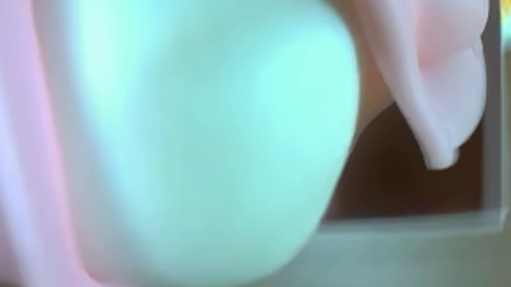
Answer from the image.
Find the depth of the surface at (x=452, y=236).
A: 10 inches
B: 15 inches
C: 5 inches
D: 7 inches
B: 15 inches
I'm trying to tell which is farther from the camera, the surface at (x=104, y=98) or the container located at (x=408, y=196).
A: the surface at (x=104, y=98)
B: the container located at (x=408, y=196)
B: the container located at (x=408, y=196)
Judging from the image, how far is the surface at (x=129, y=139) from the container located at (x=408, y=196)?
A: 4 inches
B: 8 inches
B: 8 inches
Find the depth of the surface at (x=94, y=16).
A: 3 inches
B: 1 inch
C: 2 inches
A: 3 inches
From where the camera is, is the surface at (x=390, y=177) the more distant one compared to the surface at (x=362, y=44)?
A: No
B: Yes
B: Yes
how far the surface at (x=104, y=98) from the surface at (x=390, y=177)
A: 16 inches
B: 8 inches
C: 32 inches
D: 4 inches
B: 8 inches
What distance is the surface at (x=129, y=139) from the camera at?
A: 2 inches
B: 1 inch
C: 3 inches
C: 3 inches
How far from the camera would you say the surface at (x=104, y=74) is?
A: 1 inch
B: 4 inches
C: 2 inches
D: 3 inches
D: 3 inches
